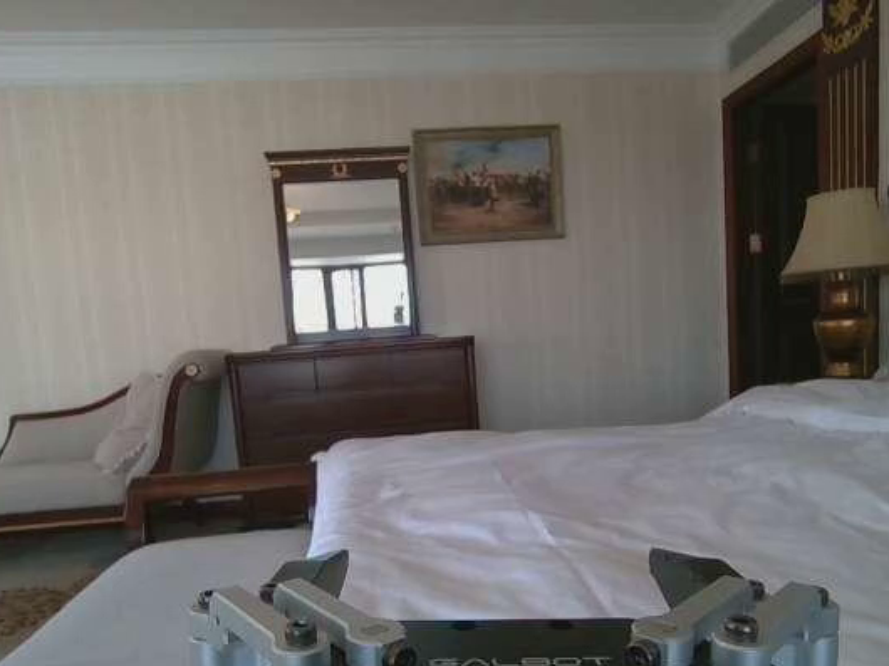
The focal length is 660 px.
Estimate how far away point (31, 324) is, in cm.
334.6
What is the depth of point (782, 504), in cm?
88.2
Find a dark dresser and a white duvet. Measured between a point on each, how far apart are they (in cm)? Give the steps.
Dark dresser: at (311, 395), depth ≈ 308.7 cm
White duvet: at (854, 487), depth ≈ 89.8 cm
Gap across the image ≈ 126.2 cm
Depth gap = 308.7 - 89.8 = 218.9 cm
Distance = √(gap across the image² + depth gap²) = √(126.2² + 218.9²) = 252.7 cm
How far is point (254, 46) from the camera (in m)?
3.360
